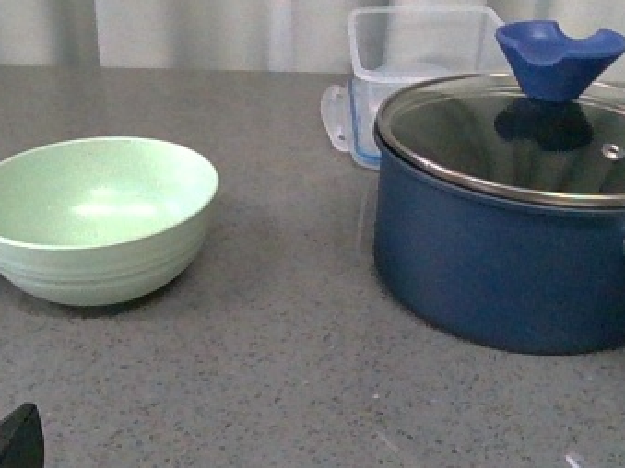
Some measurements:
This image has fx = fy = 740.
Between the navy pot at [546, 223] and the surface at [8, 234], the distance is 278 millimetres.
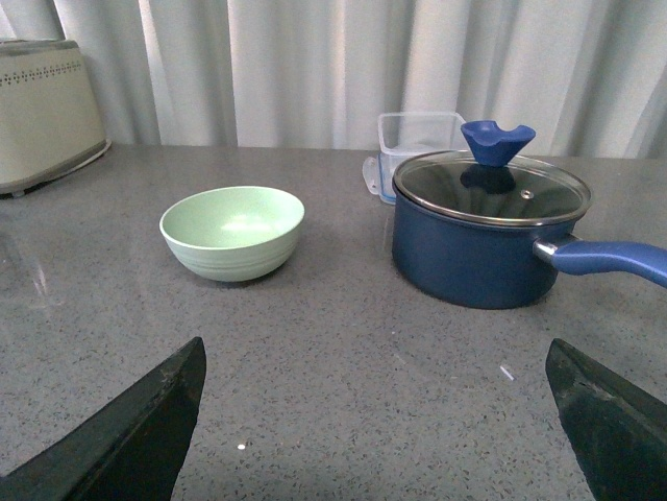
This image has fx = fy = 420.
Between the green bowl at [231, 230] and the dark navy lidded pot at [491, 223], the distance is 270 millimetres.
